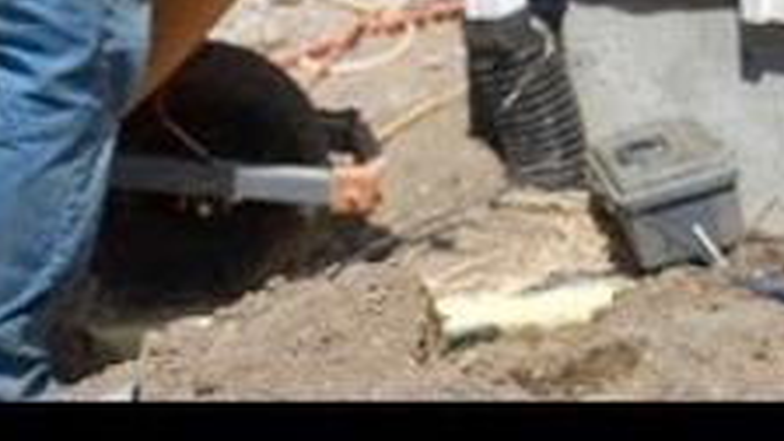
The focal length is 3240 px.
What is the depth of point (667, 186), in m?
5.402
